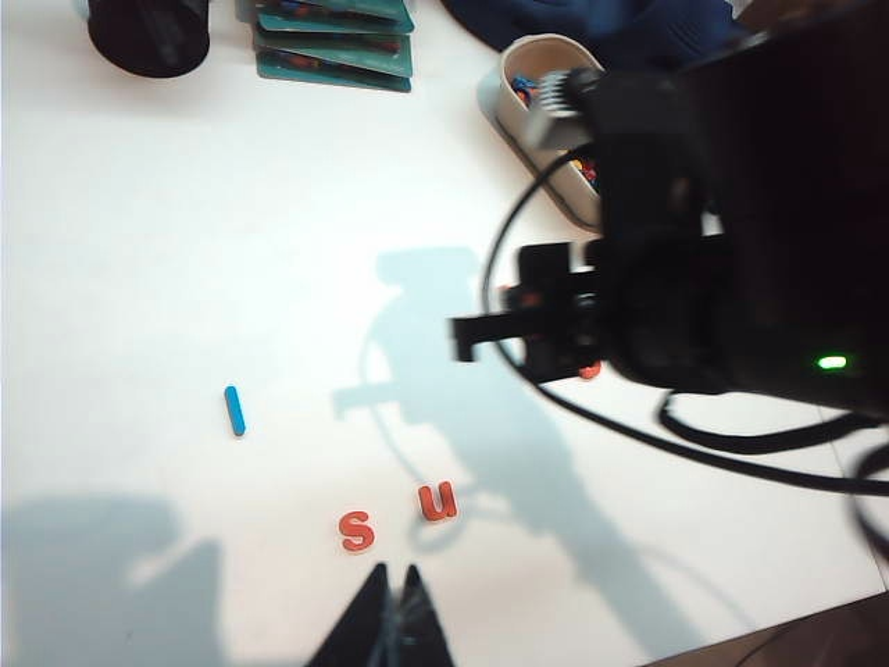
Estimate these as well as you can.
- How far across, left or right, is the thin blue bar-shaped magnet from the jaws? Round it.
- Left 13 cm
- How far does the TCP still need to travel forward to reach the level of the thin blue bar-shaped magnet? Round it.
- 25 cm
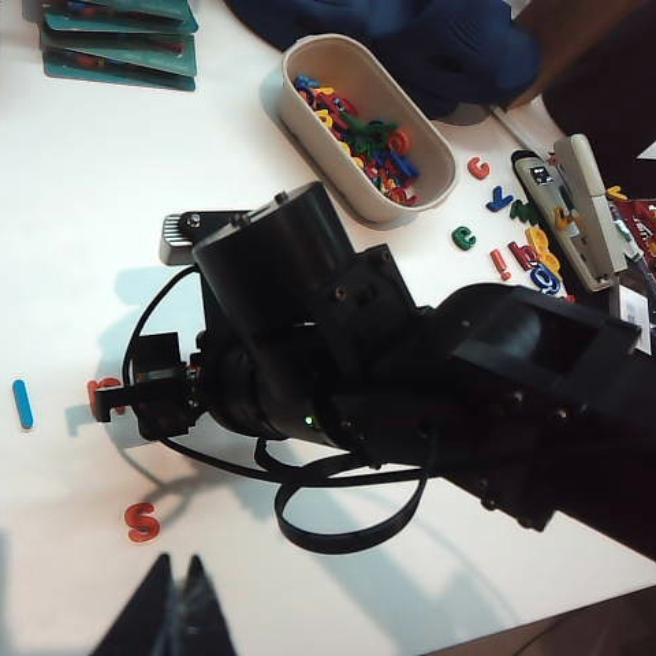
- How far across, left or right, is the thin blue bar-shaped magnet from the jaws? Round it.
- Left 13 cm
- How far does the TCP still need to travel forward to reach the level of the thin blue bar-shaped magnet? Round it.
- 26 cm
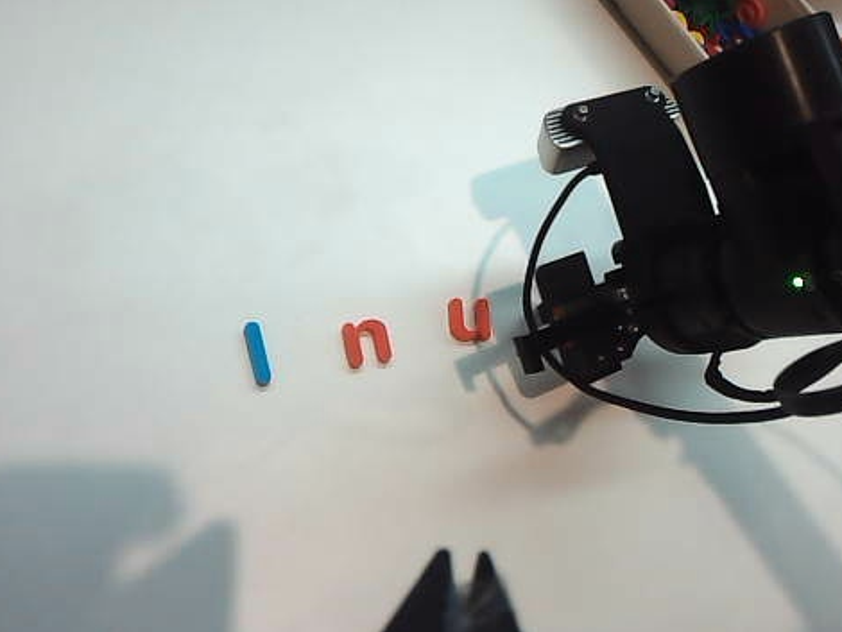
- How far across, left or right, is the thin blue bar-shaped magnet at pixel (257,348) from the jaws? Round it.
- Left 13 cm
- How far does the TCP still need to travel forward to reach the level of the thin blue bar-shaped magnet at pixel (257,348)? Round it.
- 26 cm
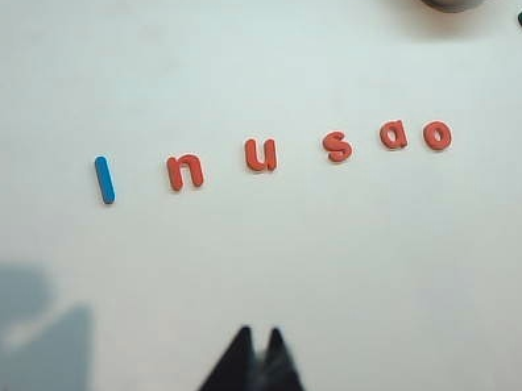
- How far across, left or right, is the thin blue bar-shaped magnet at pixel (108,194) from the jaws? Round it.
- Left 13 cm
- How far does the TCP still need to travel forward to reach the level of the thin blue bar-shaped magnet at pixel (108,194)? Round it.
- 25 cm
